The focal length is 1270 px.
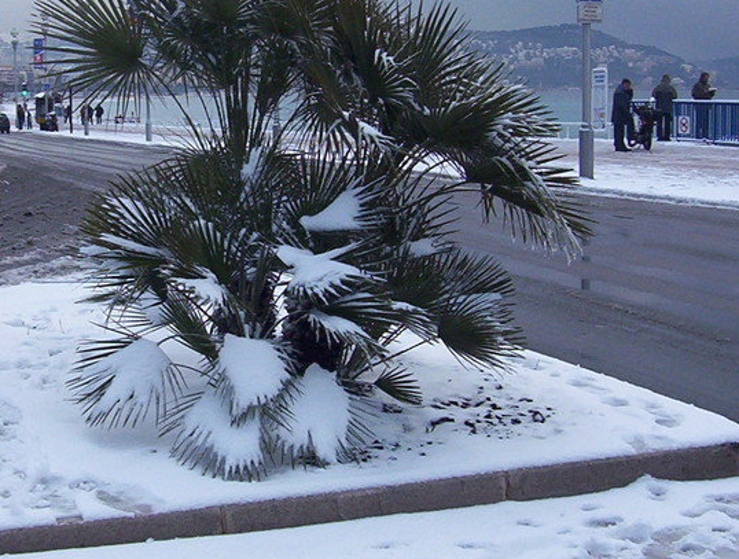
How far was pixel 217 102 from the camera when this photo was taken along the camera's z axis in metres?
6.16

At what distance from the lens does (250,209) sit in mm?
5793

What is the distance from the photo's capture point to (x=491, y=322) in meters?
6.00

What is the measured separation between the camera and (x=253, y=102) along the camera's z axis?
244 inches

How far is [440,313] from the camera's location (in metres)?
5.85

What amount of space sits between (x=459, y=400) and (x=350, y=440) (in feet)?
3.35

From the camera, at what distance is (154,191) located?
5976 millimetres

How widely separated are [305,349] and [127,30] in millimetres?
1738

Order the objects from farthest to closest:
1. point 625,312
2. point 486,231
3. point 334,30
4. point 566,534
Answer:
point 486,231, point 625,312, point 334,30, point 566,534

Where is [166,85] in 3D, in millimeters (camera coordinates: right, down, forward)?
(-995, -951, 6162)

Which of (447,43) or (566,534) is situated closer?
(566,534)

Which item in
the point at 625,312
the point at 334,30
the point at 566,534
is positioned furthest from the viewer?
the point at 625,312

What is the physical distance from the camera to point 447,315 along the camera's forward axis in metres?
5.88

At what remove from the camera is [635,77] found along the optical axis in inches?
1378

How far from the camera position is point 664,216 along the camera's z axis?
57.9ft

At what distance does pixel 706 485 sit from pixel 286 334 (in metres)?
1.99

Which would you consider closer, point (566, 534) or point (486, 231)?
point (566, 534)

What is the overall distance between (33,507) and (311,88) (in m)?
2.35

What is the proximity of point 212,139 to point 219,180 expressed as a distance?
0.36m

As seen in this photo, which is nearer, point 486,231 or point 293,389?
point 293,389

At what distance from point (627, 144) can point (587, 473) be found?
27608 millimetres

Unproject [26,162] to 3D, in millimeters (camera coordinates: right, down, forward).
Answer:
(-10139, -3449, 37087)

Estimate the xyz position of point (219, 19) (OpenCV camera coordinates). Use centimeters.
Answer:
(-71, -123, 594)
